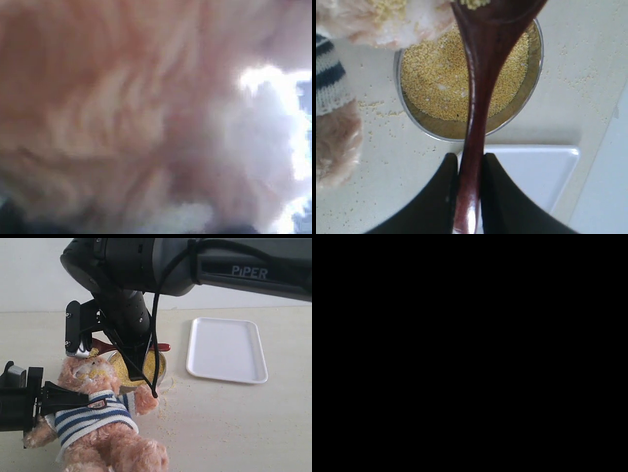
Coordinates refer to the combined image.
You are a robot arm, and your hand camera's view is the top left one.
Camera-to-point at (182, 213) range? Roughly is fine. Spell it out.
eighty-nine millimetres
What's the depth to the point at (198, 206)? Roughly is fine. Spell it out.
ninety millimetres
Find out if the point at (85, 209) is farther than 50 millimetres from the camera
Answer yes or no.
yes
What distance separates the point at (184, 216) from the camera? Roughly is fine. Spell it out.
eighty-nine millimetres
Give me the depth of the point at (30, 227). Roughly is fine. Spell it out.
ninety-two millimetres
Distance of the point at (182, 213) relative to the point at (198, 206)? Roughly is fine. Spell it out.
three millimetres
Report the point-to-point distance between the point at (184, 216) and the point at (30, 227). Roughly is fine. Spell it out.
twenty-nine millimetres
